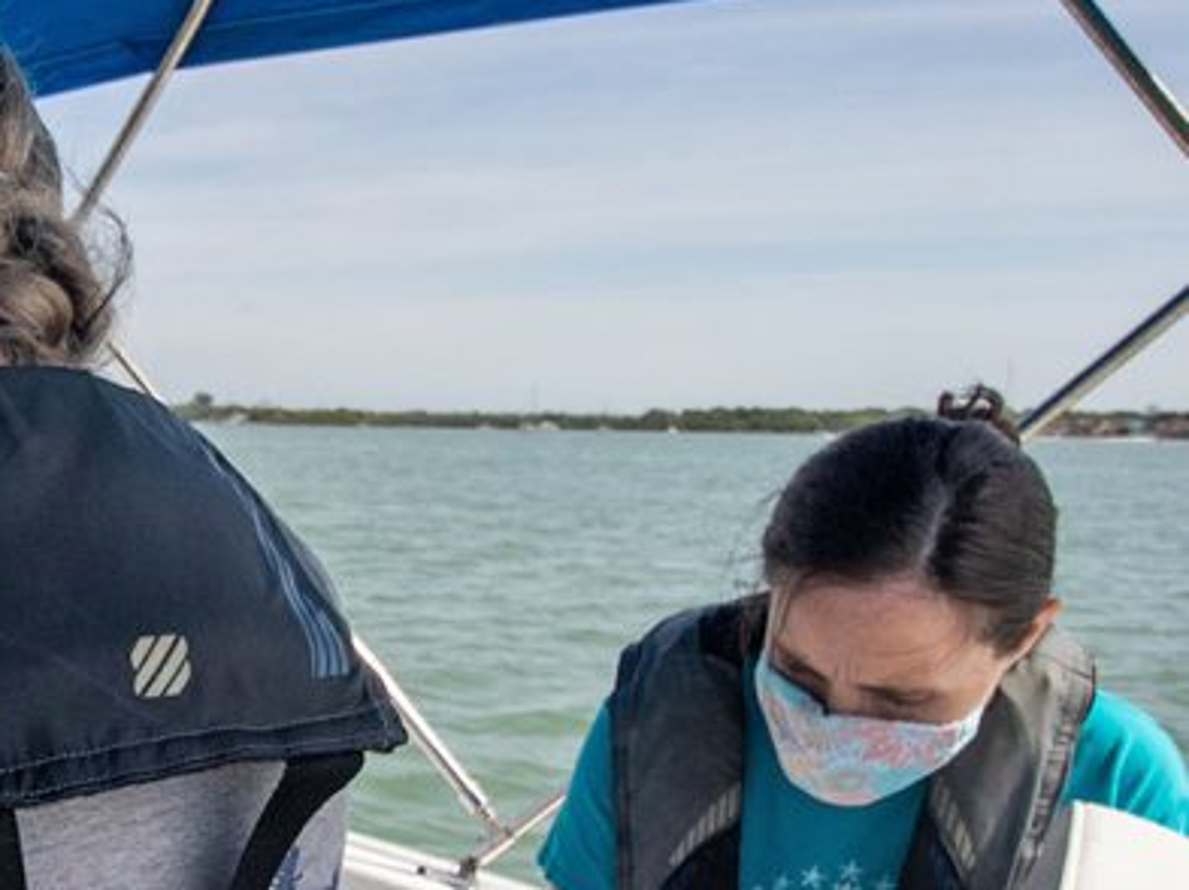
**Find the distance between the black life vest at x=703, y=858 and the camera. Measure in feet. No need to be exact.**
5 ft.

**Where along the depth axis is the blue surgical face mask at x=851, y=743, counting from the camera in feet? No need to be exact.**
5 ft.

